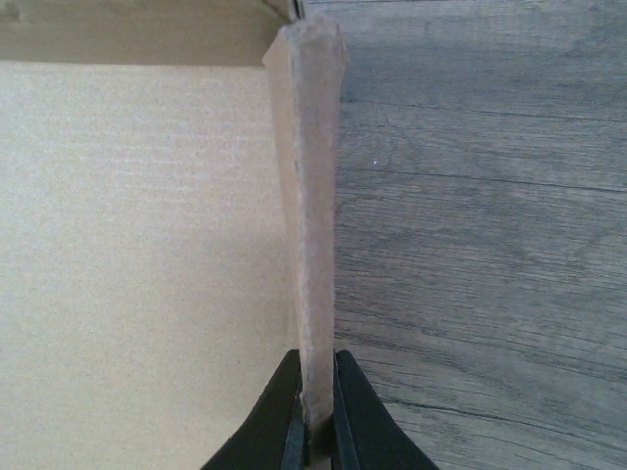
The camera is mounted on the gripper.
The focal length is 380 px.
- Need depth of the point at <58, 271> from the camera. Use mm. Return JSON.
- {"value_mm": 147}
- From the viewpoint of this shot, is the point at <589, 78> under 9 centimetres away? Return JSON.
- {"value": false}
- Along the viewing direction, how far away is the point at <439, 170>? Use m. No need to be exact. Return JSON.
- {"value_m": 0.20}
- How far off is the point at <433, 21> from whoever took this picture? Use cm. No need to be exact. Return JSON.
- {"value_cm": 23}
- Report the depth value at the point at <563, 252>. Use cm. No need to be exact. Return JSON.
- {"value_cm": 18}
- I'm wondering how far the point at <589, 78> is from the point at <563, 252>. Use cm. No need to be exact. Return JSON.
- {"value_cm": 10}
